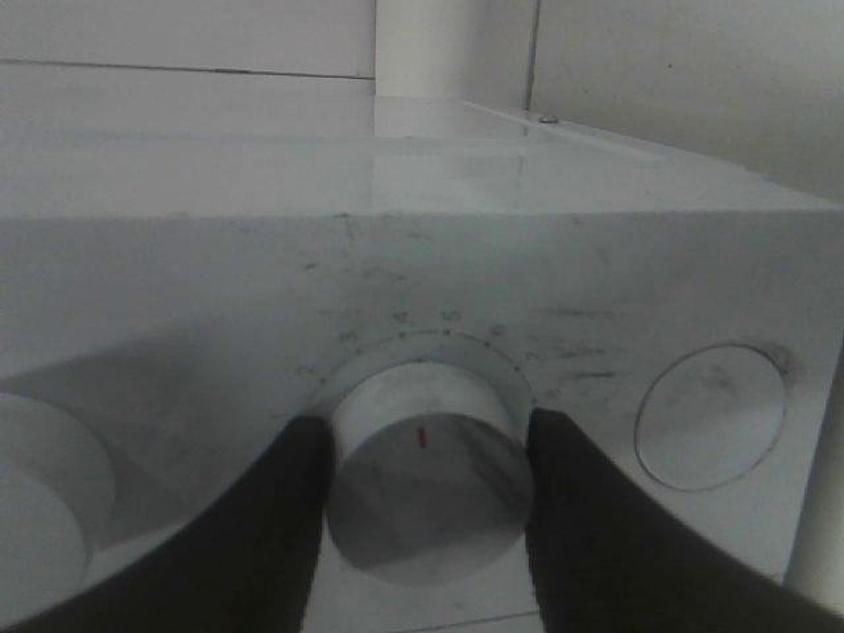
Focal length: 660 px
the round button seen at column 712, row 414 width (real) (centimetres) = 3.5
